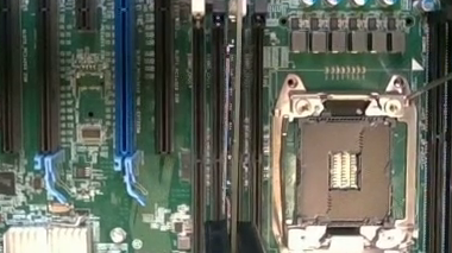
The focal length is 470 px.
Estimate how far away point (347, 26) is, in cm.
24.8
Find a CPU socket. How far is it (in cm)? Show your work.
Pixel: (343, 147)
Edge pixels: (271, 172), (415, 172)
Span in pixels = 415 - 271 = 144 px
True span ≈ 7.7 cm
Distance = focal length * true span / span in pixels = 470 * 7.7 / 144 = 25.1 cm
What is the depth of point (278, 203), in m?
0.250
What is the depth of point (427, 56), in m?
0.248
